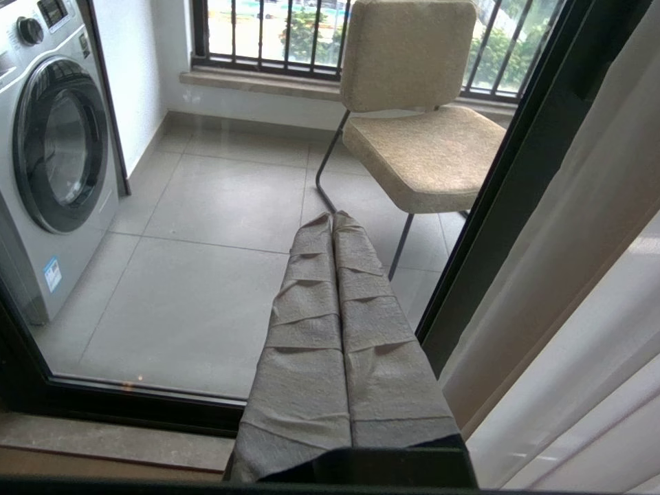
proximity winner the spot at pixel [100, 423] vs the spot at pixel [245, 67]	The spot at pixel [100, 423]
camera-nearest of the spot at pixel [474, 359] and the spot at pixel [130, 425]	The spot at pixel [474, 359]
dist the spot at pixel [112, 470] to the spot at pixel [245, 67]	1.62 metres
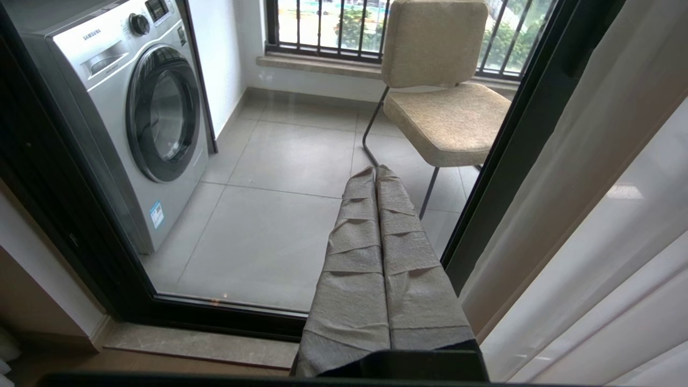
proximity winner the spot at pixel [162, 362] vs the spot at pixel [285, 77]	The spot at pixel [162, 362]
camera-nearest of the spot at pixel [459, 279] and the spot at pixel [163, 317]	The spot at pixel [459, 279]
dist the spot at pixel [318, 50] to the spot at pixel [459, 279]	1.56 metres
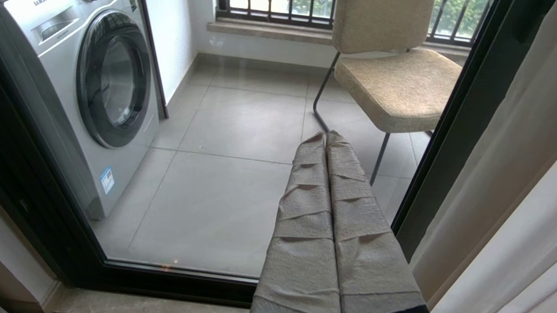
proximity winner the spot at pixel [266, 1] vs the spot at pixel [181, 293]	The spot at pixel [181, 293]
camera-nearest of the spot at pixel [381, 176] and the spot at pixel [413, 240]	The spot at pixel [413, 240]
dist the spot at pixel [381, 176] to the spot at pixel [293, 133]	0.46 metres
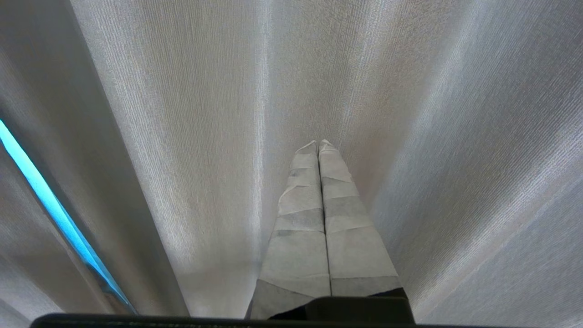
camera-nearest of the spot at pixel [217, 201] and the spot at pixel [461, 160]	The spot at pixel [461, 160]
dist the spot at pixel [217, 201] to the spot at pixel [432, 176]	0.29 metres
